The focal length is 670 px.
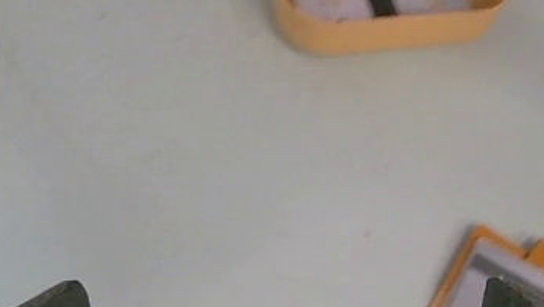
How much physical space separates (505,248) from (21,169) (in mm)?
339

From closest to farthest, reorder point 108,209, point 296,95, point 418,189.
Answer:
point 108,209 < point 418,189 < point 296,95

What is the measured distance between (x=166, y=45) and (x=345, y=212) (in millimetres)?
190

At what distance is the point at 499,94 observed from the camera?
534 millimetres

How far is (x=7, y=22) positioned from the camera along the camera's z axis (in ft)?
1.714

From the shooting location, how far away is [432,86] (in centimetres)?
53.2

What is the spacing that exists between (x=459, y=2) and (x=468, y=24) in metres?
0.040

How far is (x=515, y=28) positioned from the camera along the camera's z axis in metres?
0.572

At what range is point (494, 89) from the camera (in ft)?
1.760

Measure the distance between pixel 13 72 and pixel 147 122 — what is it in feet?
0.348

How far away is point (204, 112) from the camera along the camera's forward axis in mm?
498

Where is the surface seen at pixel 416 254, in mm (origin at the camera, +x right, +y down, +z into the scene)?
(100, 70, 456)

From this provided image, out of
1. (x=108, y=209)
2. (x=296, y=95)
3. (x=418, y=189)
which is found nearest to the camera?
(x=108, y=209)

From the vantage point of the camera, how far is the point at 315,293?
435 mm

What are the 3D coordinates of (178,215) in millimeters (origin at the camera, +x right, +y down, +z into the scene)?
(-63, 43, 454)

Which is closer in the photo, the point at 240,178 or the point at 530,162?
the point at 240,178

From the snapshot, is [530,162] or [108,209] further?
[530,162]

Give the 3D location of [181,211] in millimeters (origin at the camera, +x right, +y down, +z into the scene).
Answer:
(-61, 40, 456)

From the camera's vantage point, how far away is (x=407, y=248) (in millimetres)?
458

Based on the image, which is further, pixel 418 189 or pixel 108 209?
pixel 418 189

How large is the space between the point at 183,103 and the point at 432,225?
201mm

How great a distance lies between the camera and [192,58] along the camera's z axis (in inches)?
20.55

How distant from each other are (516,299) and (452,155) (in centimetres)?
38.8
